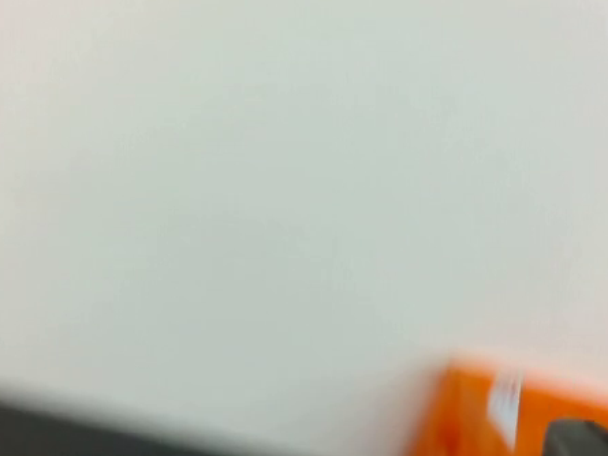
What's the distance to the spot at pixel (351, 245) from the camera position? roughly 616 mm
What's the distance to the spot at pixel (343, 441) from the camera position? roughly 683 mm
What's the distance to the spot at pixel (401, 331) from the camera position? roughly 649 mm
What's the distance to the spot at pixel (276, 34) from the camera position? roughly 548 mm
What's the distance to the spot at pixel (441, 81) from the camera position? roughly 574 mm
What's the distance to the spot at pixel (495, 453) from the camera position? roughly 577 mm
